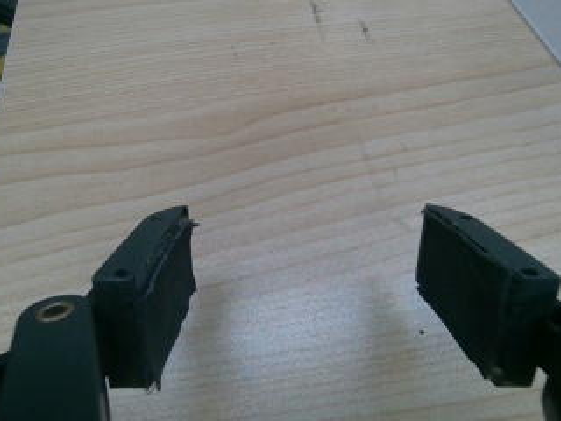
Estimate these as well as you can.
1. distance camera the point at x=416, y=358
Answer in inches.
4.6 inches
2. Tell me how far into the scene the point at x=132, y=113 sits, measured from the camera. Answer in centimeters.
16.4 centimeters
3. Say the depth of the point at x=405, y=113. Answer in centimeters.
16.4 centimeters
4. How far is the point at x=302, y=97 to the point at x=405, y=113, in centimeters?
4.5 centimeters
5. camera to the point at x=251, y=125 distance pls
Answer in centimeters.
16.0 centimeters
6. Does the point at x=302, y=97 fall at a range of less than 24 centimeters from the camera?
Yes
